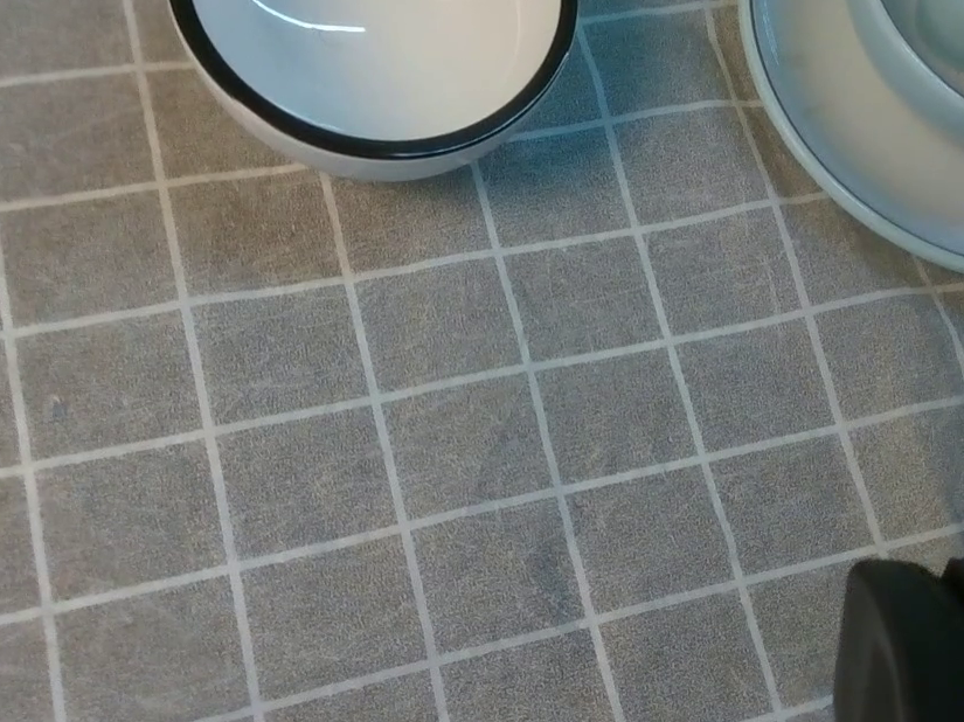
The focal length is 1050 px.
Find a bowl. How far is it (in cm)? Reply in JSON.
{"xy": [380, 48], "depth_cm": 31.7}
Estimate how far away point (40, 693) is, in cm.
27.6
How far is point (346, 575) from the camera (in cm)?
29.9
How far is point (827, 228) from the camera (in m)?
0.357
